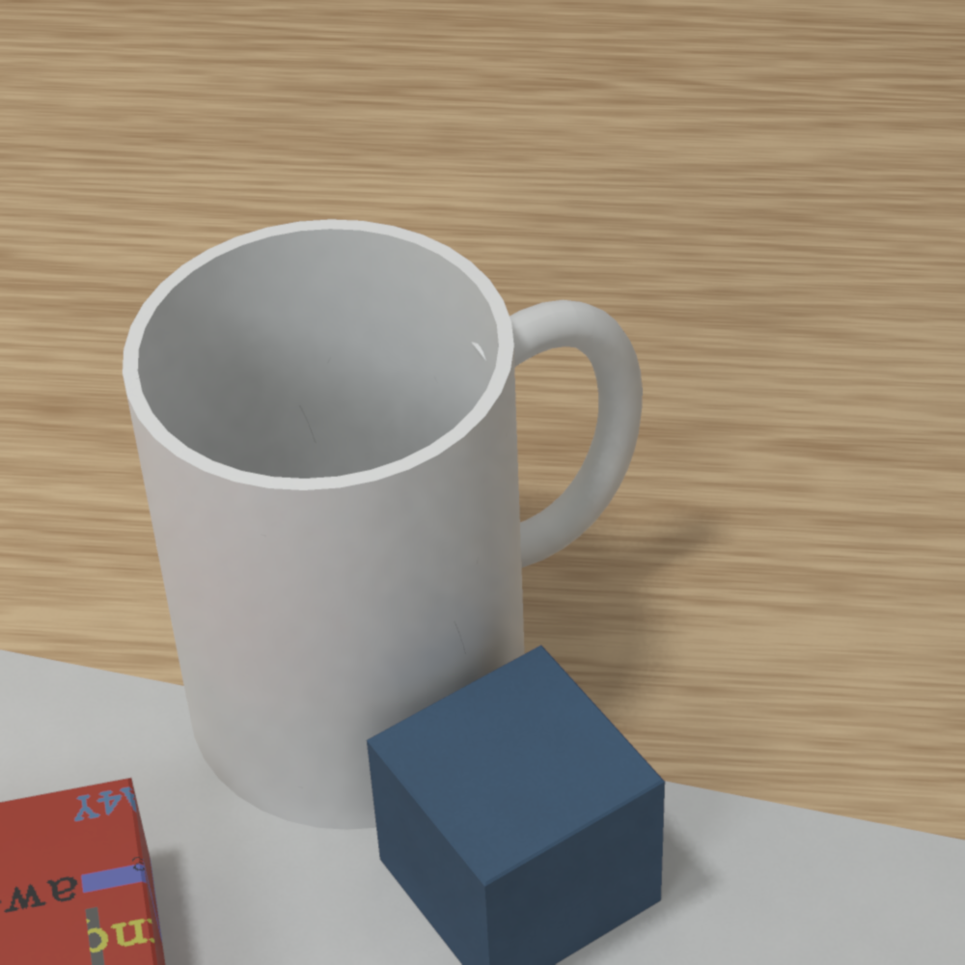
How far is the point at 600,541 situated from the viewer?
1.972 ft

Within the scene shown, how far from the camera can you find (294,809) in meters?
0.542

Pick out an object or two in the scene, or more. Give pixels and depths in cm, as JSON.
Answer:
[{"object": "block", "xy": [518, 816], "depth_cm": 49.1}]

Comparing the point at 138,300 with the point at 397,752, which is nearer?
the point at 397,752

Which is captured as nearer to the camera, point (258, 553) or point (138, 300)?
point (258, 553)

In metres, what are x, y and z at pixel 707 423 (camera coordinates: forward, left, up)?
(0.628, -0.058, 0.015)

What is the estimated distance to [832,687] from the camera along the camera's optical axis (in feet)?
1.862

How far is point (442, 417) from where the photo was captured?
0.546m

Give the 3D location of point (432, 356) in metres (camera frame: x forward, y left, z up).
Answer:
(0.533, 0.011, 0.027)

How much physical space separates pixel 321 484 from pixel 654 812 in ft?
0.332

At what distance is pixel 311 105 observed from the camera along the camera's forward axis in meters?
0.724

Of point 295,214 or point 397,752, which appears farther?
point 295,214

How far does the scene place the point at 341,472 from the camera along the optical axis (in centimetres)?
57.0

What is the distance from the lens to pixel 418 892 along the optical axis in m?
0.523

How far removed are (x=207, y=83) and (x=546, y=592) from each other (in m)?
0.226

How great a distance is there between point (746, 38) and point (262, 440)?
25.8 centimetres

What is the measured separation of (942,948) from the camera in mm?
518
